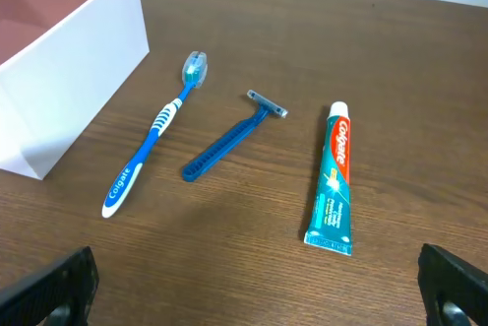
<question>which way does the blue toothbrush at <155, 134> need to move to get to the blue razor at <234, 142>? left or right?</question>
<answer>Right.</answer>
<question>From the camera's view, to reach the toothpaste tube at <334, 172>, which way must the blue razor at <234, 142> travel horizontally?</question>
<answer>Right.</answer>
